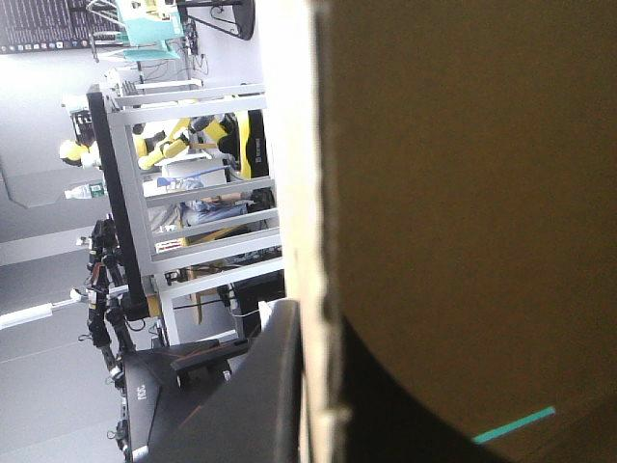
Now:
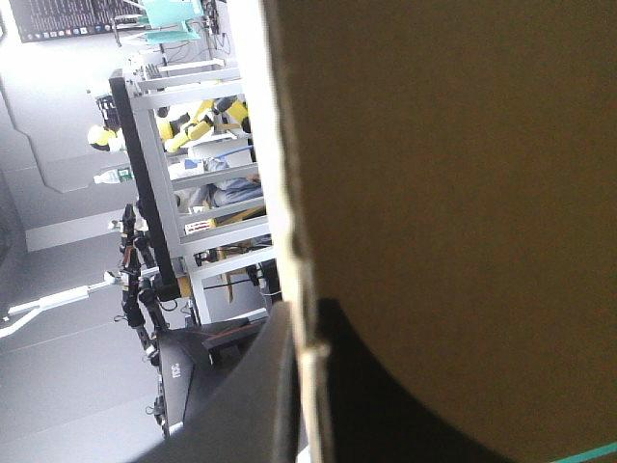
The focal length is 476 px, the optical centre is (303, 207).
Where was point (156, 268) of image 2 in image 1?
[125, 287]
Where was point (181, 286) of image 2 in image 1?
[150, 306]
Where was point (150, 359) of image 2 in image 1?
[115, 381]
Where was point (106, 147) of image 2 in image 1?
[78, 162]
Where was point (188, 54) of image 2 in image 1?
[166, 73]
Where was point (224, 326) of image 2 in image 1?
[193, 347]
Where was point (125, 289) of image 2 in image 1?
[92, 308]
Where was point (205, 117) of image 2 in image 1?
[181, 135]
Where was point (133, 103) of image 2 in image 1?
[110, 119]
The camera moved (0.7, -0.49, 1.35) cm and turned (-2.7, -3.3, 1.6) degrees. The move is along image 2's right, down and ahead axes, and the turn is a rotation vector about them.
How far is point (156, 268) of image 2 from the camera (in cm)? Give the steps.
Match in image 1: (125, 287)
Lens distortion: small
With the camera's turn undone = (125, 287) rotated by (2.7, 3.3, -1.6) degrees = (159, 267)
Shift in x = 159 - 156 = 3 px, too small to triangulate
Depth ≈ 199.8 cm
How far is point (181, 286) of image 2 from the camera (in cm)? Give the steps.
Match in image 1: (150, 306)
Lens distortion: small
With the camera's turn undone = (150, 306) rotated by (2.7, 3.3, -1.6) degrees = (183, 285)
Shift in x = 183 - 181 = 2 px, too small to triangulate
Depth ≈ 194.2 cm
